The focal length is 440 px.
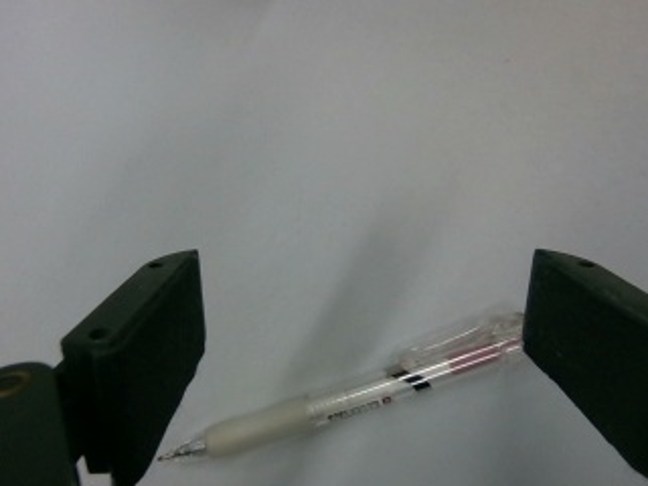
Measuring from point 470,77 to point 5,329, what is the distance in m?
0.22

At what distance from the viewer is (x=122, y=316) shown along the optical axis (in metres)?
0.07

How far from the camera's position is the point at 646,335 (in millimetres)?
67

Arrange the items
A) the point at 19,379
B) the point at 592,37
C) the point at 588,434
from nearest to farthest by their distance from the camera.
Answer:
the point at 19,379, the point at 588,434, the point at 592,37

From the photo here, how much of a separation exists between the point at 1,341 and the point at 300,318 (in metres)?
0.12

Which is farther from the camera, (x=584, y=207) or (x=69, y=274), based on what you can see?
(x=69, y=274)

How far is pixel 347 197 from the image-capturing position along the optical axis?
0.564 ft

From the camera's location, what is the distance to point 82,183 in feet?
0.62

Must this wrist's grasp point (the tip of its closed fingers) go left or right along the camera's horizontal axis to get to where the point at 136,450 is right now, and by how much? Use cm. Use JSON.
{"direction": "left", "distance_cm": 4.2}

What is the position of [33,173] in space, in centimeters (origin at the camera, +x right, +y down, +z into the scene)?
(-12.8, -3.1, 19.3)

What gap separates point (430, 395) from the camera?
154 mm

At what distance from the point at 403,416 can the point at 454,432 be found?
0.02 m

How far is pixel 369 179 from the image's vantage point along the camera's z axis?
0.565 feet

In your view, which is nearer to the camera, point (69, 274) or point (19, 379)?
point (19, 379)

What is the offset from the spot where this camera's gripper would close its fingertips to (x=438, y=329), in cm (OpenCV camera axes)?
(3.0, 2.5, 4.6)

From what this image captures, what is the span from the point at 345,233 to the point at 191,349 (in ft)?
0.29

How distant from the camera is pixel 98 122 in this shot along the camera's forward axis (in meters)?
0.19

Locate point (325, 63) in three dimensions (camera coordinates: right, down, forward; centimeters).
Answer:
(0.0, -7.6, 18.4)

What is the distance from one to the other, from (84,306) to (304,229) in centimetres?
9.5

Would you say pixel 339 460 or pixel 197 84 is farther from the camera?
pixel 197 84

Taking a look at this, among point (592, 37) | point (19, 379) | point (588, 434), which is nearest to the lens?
point (19, 379)

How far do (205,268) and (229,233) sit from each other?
0.055 ft

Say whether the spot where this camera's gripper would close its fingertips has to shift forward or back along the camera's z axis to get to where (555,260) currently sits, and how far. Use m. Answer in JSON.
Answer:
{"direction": "back", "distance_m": 0.024}

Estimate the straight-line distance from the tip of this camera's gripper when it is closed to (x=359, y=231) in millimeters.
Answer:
57

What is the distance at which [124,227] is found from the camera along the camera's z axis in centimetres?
18.2

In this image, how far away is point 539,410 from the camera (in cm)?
14.9

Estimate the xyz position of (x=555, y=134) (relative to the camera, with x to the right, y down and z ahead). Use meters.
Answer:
(0.089, -0.041, 0.166)
